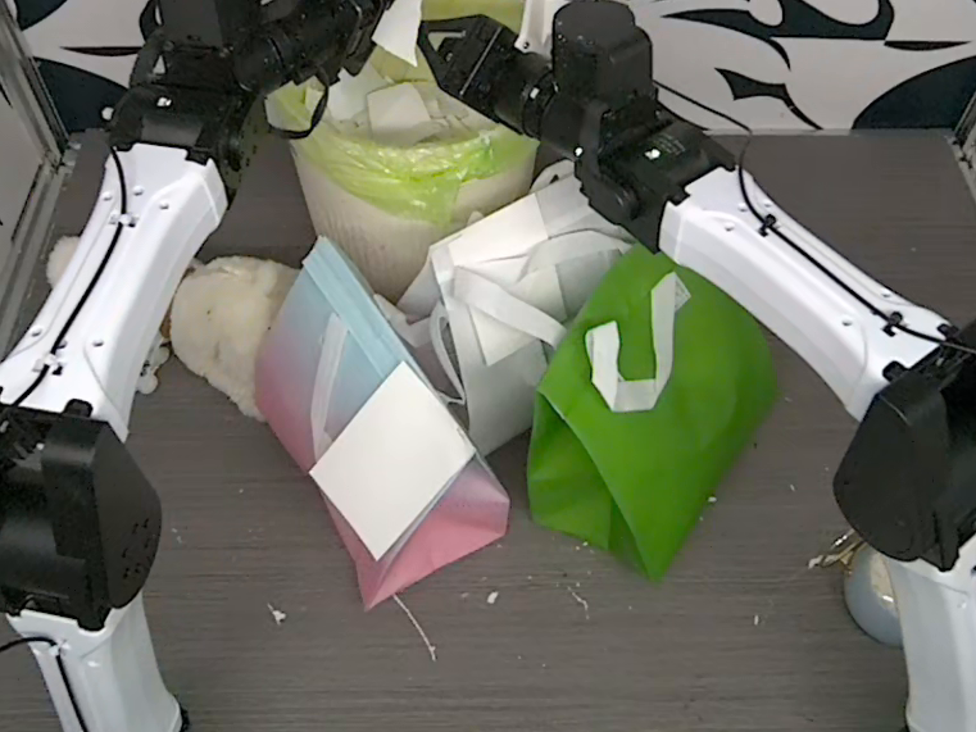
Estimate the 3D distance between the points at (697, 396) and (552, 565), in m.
0.209
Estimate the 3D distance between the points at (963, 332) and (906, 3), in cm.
71.7
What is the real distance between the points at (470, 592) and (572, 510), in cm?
11.8
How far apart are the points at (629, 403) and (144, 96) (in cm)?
43.4
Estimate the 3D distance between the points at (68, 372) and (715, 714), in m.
0.613
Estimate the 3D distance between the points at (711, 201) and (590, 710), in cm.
46.3
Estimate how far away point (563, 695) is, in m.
0.817
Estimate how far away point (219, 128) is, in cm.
59.7
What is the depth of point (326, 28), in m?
0.703
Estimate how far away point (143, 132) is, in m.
0.594
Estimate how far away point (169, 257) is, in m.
0.564
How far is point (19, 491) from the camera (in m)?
0.513
